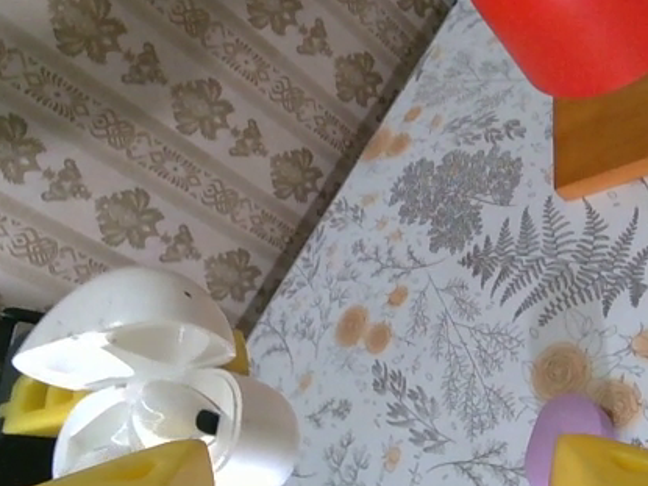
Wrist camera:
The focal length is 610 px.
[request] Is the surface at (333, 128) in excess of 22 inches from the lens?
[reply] yes
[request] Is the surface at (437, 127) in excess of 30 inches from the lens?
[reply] no
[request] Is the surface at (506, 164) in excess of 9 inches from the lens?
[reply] yes
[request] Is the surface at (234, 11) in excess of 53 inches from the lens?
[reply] no
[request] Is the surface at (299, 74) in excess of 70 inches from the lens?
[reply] no
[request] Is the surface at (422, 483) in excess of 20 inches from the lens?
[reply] no
